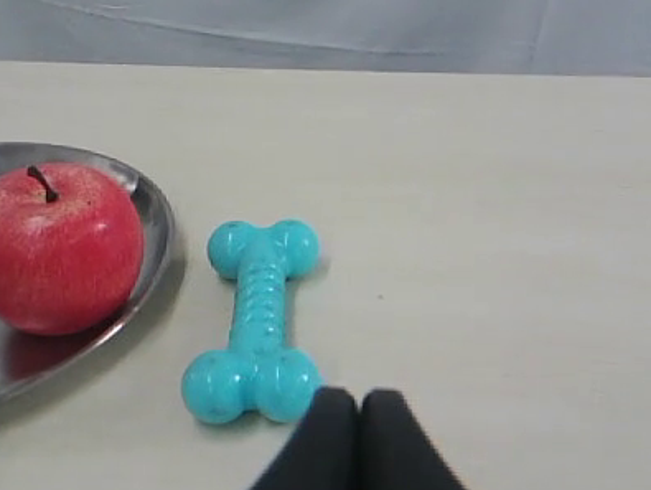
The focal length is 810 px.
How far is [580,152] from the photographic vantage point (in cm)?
55.9

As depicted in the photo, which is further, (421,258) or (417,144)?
(417,144)

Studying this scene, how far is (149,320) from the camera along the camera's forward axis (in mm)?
420

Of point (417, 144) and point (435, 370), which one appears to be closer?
point (435, 370)

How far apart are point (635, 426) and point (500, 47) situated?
77.5cm

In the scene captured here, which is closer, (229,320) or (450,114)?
(229,320)

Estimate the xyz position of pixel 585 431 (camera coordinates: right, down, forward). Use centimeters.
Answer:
(11.2, 8.0, 35.0)

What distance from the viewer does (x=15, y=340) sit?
1.327ft

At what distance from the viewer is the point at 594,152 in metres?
0.559

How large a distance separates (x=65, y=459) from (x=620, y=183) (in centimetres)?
37.1

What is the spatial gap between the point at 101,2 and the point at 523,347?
2.815ft

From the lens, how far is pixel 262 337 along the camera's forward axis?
0.369 metres

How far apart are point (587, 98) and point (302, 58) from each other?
53.0 cm

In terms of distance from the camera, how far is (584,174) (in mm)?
534

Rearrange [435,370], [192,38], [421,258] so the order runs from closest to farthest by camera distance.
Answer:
[435,370]
[421,258]
[192,38]

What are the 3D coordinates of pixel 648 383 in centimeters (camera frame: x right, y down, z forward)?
(14.9, 6.4, 37.3)

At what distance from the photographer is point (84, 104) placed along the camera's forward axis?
2.110 ft

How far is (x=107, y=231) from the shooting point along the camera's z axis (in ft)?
1.263

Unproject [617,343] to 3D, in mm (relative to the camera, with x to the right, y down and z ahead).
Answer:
(143, 48, 396)

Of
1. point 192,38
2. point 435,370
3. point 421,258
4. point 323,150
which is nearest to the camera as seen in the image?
point 435,370

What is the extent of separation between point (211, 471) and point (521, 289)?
0.633ft

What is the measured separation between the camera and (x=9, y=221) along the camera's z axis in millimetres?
368

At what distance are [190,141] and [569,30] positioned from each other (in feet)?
2.036
